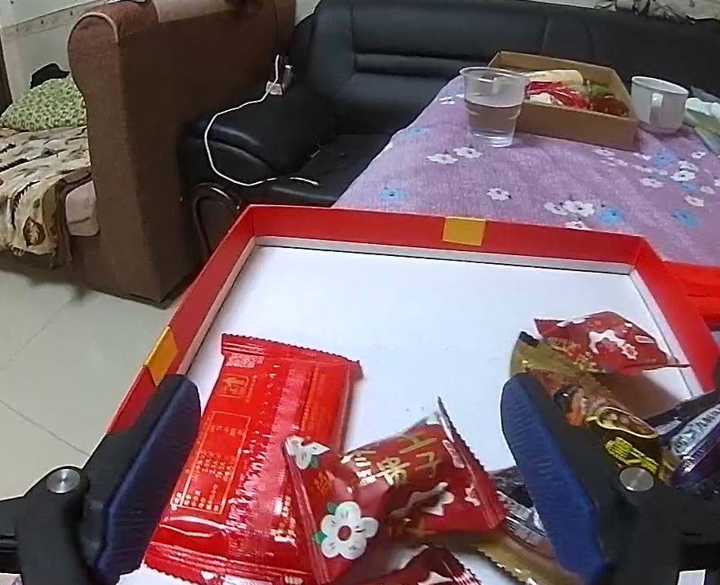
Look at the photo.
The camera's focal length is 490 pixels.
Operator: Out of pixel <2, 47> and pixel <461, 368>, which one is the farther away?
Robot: Pixel <2, 47>.
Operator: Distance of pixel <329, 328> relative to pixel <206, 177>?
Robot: 118.0 centimeters.
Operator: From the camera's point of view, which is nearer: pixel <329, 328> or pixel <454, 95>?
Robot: Pixel <329, 328>.
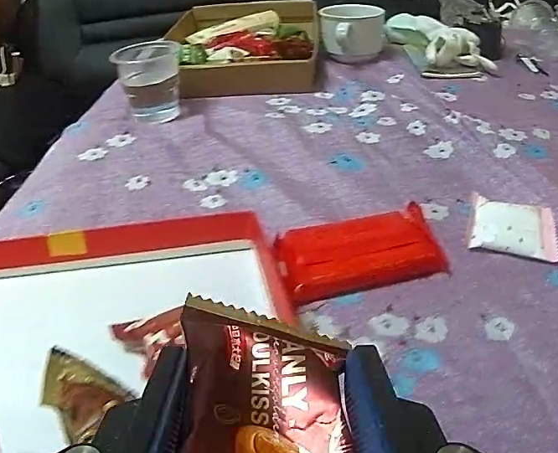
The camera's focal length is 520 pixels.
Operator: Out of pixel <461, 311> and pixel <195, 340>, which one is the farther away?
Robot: Pixel <461, 311>.
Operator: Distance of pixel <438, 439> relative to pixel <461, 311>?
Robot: 21.8 centimeters.
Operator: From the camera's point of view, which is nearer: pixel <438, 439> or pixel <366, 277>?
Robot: Pixel <438, 439>.
